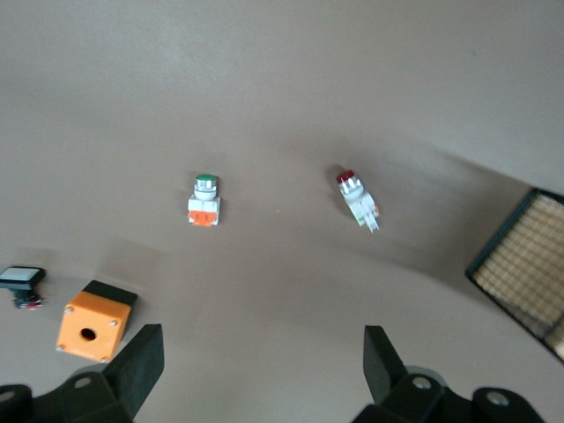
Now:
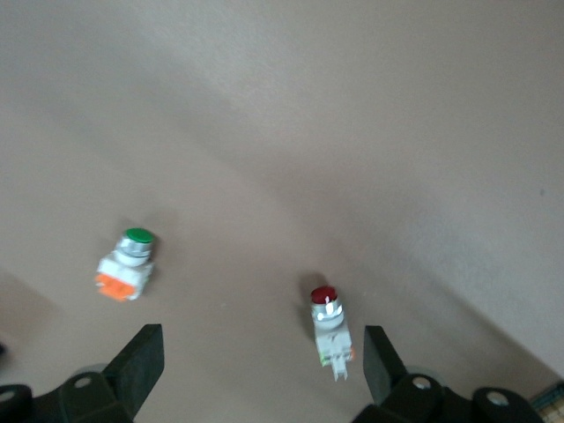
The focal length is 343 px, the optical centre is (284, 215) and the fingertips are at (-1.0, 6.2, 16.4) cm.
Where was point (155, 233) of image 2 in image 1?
[215, 174]
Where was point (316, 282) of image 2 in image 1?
[337, 171]
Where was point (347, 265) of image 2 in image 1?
[355, 152]
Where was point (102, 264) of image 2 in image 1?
[190, 203]
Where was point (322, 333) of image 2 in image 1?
[352, 202]
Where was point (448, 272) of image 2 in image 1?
[428, 134]
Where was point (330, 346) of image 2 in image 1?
[360, 208]
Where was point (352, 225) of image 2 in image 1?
[349, 123]
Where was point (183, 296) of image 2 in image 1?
[248, 213]
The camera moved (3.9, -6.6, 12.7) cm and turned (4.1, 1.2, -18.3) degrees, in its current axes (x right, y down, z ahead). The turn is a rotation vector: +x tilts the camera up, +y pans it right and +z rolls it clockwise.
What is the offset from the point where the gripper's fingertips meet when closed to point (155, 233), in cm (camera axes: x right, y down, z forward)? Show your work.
Same point in image 1: (215, 174)
Lens distortion: small
Corrected for the turn = (215, 174) rotated by (-4.1, -1.2, 18.3) degrees = (221, 178)
Shift in x = 221 - 155 = 66 px
Pixels from centre = 221 - 284 = -63 px
Depth = (focal length · move right - pixels from centre · move ahead) / shift = (343 · 3.9 - (-63) · 12.7) / 66 = (1337.7 - (-800.1)) / 66 = 2137.8 / 66 = 32.4 cm
Right of the camera = (x - centre x) · depth / focal length = (155 - 284) · 32.4 / 343 = -12.2 cm
Down from the camera = (y - centre y) · depth / focal length = (233 - 215) · 32.4 / 343 = 1.7 cm
Offset = (right, down, depth) - fingertips = (-12.2, 1.7, 32.4) - (-1.0, 6.2, 16.4) = (-11.2, -4.5, 16.0) cm
Between the fingers? no
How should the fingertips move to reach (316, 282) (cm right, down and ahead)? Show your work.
Same point in image 1: (337, 171)
Lens distortion: small
Corrected for the turn = (337, 171) rotated by (-4.1, -1.2, 18.3) degrees = (337, 213)
Shift in y = 213 - 282 = -69 px
Pixels from centre = 213 - 215 = -2 px
Depth = (focal length · move down - pixels from centre · move ahead) / shift = (343 · (-6.6) - (-2) · 12.7) / (-69) = (-2263.8 - (-25.4)) / (-69) = -2238.4 / (-69) = 32.4 cm
Right of the camera = (x - centre x) · depth / focal length = (316 - 284) · 32.4 / 343 = 3.0 cm
Down from the camera = (y - centre y) · depth / focal length = (282 - 215) · 32.4 / 343 = 6.3 cm
Offset = (right, down, depth) - fingertips = (3.0, 6.3, 32.4) - (-1.0, 6.2, 16.4) = (4.0, 0.1, 16.0) cm
Between the fingers? no
